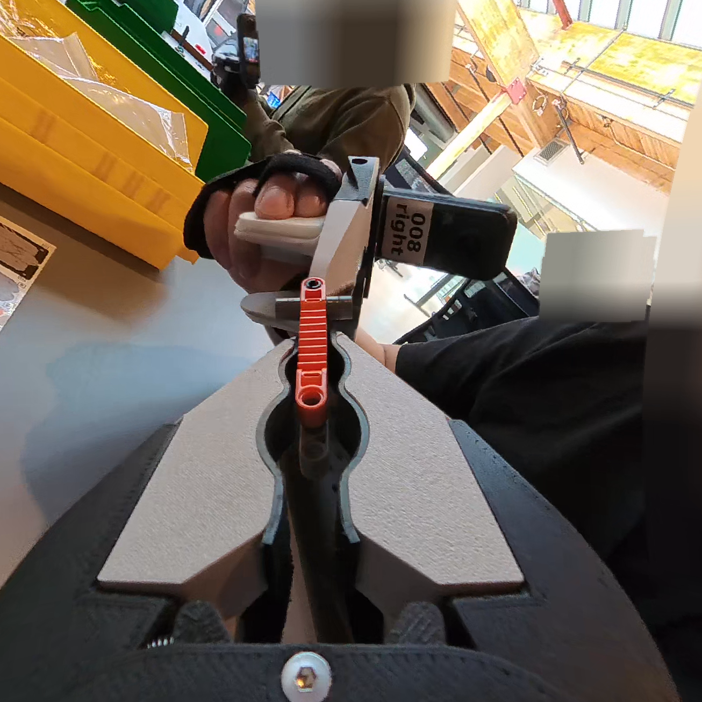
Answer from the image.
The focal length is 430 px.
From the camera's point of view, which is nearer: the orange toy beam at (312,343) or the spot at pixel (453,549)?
spot at pixel (453,549)

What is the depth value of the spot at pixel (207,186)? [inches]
9.4

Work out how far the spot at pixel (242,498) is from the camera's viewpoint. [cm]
7.5

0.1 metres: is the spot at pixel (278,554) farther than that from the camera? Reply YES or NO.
NO

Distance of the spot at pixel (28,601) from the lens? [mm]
57

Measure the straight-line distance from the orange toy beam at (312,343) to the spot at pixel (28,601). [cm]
8.6

